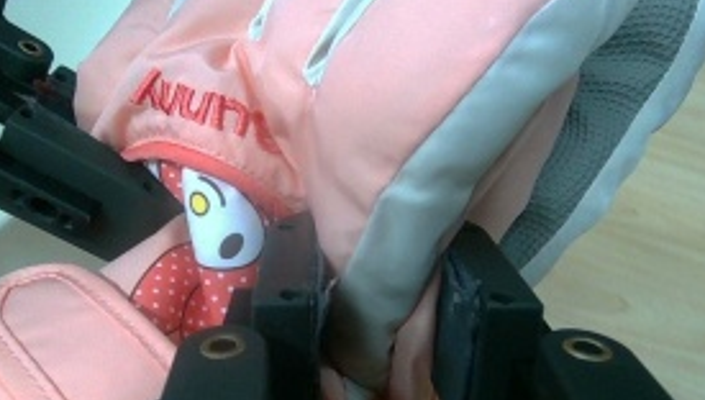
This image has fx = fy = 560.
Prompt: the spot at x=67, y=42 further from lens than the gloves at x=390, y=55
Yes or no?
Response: yes

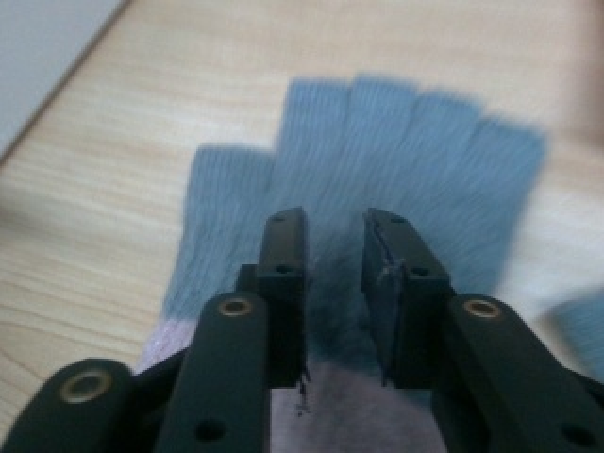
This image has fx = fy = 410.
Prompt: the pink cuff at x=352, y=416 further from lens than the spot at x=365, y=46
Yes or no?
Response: no

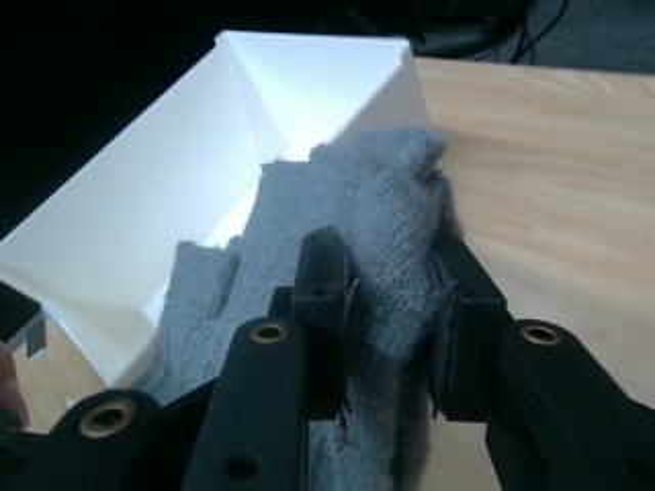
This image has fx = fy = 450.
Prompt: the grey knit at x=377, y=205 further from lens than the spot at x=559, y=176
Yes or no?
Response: no

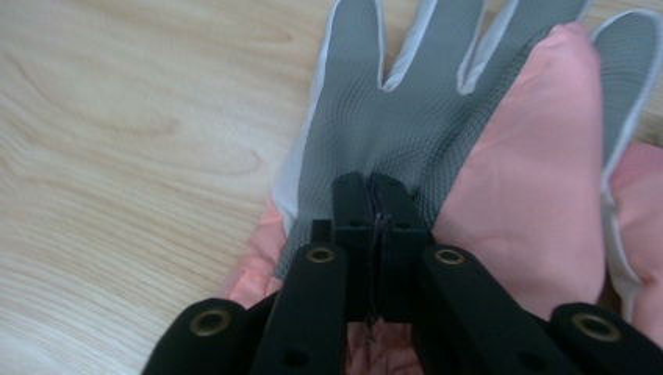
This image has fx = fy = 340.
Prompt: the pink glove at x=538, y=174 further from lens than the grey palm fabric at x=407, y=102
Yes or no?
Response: no

